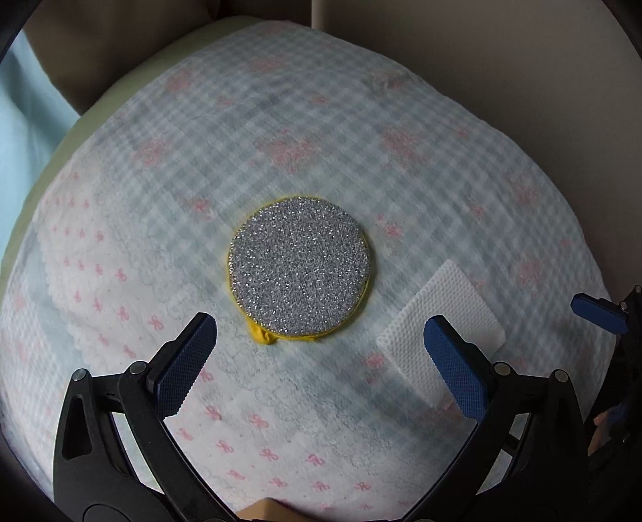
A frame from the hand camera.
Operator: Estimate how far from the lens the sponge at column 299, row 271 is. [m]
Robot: 0.171
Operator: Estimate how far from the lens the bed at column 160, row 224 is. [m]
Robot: 0.190
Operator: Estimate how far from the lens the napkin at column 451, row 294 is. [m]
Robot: 0.182
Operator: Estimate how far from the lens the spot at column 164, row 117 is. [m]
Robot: 0.218
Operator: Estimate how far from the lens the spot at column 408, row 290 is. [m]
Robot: 0.186
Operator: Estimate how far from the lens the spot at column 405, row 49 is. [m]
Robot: 0.364
